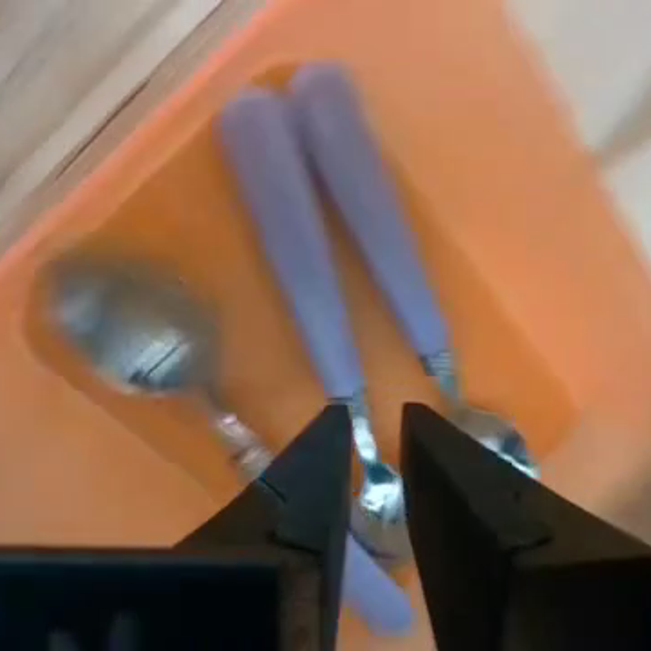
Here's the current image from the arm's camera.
- The handle located at (x=326, y=100): how wide in mm? Leave out the unit.
= 16
- Whats the length of the handle located at (x=326, y=100)
Report lengths in mm. Leave out the unit.
= 85
- In this picture, how far from the camera is the silver spoon located at (x=129, y=317) in mm? Leave out the unit.
= 144
- Estimate the camera's range to the handle located at (x=326, y=100). Report lengths in mm. Leave out the unit.
= 143
